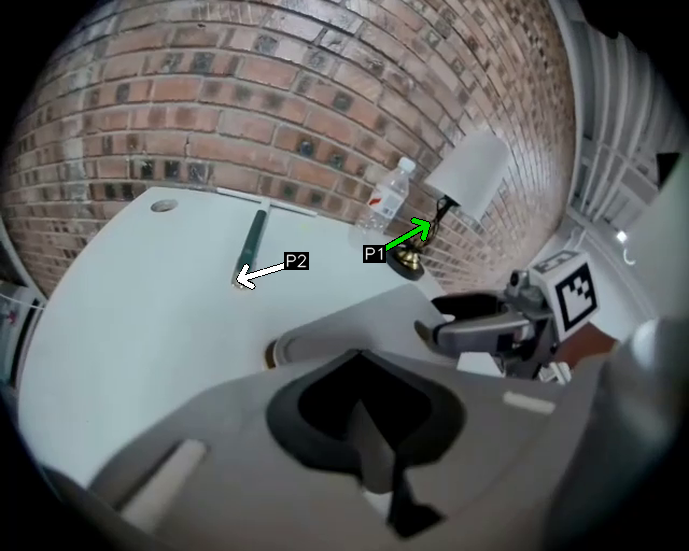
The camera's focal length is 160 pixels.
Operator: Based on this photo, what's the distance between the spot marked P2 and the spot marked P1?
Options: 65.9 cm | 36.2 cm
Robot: 65.9 cm
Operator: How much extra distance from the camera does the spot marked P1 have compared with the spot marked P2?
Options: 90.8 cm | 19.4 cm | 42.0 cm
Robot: 42.0 cm
